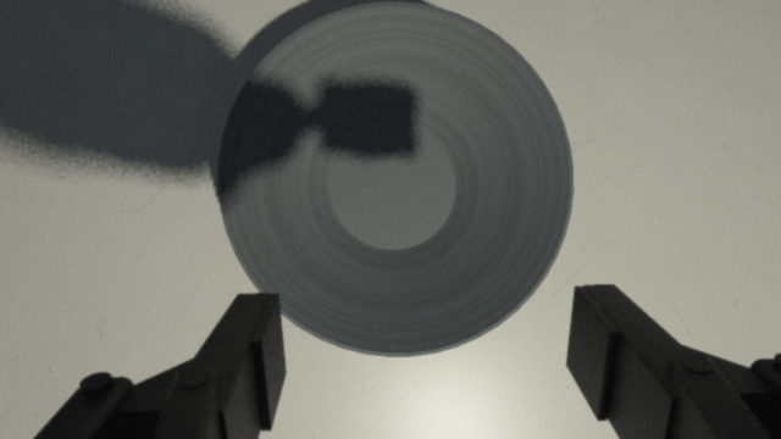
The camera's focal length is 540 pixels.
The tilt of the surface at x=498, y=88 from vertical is 49°.
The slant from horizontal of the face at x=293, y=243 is 39°.
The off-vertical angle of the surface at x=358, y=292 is 51°.
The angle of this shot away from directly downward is 6°.
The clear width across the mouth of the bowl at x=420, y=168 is 15.2 centimeters.
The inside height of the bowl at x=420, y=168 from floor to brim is 3.7 centimeters.
